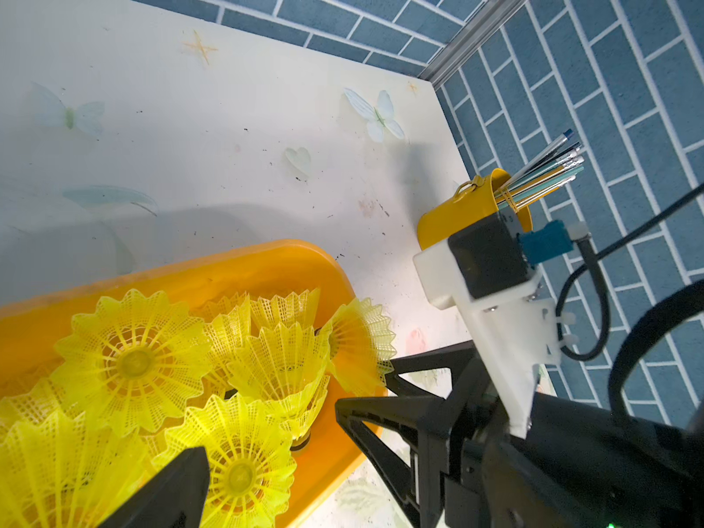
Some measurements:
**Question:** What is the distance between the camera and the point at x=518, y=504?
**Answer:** Estimated at 72 millimeters.

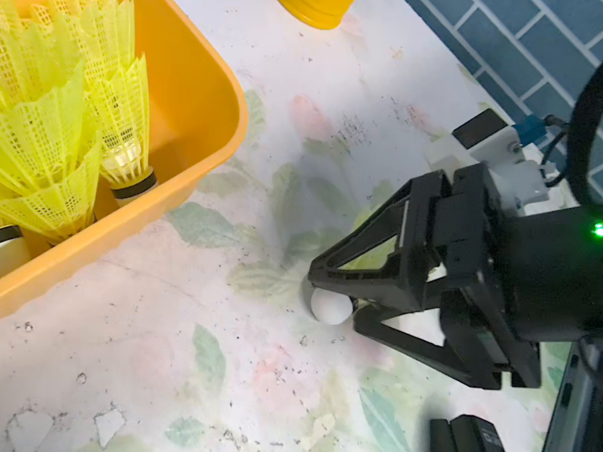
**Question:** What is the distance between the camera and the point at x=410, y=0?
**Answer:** Estimated at 635 millimeters.

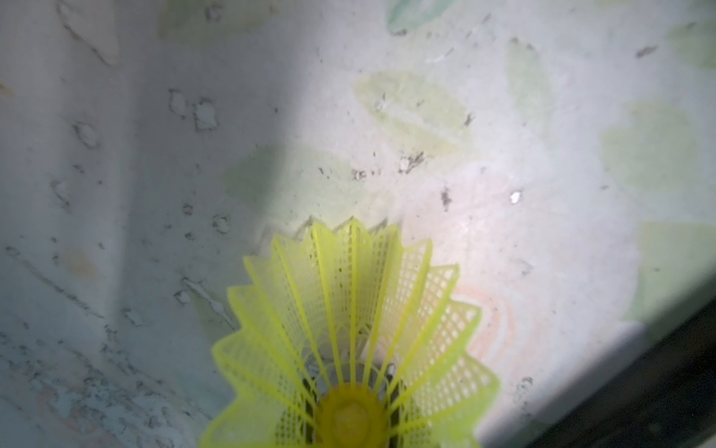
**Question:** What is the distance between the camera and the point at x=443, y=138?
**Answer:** Estimated at 72 millimeters.

